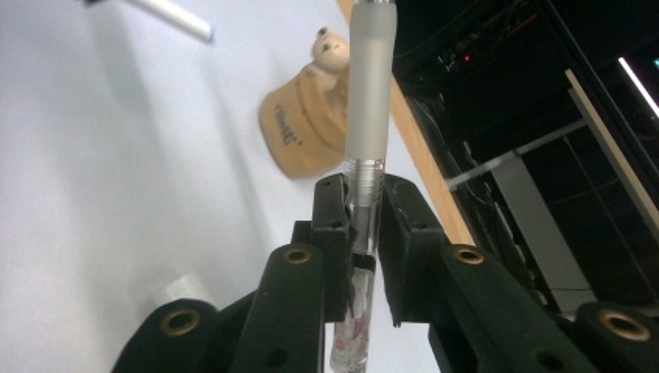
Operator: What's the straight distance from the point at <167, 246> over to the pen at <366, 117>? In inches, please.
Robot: Approximately 6.7 in
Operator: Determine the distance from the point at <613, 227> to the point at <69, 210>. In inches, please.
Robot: Approximately 71.2 in
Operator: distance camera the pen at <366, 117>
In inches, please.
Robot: Approximately 3.2 in
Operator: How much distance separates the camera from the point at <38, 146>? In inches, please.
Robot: Approximately 7.1 in
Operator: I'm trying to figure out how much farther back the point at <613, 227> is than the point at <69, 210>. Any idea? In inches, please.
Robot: Approximately 48.1 in
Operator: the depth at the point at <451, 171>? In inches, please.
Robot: Approximately 73.4 in
